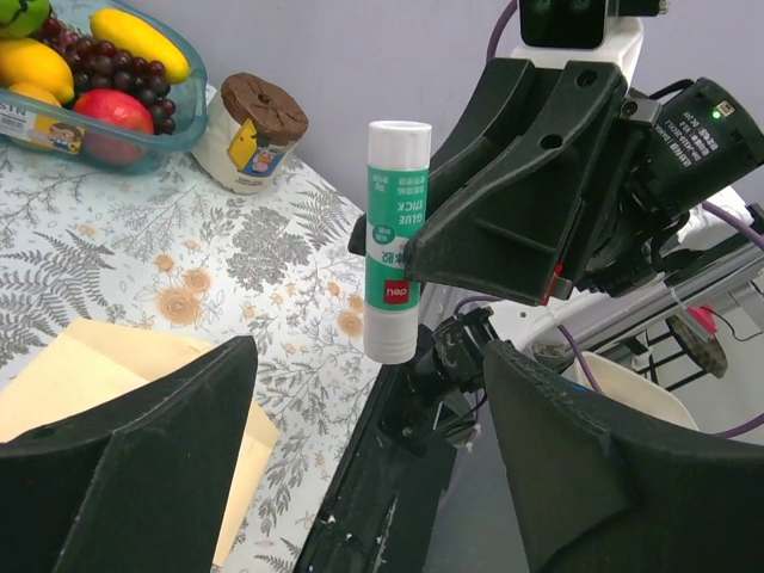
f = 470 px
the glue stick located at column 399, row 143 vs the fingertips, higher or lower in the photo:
higher
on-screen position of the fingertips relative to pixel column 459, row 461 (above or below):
above
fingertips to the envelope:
0.36 m
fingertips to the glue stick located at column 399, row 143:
0.06 m
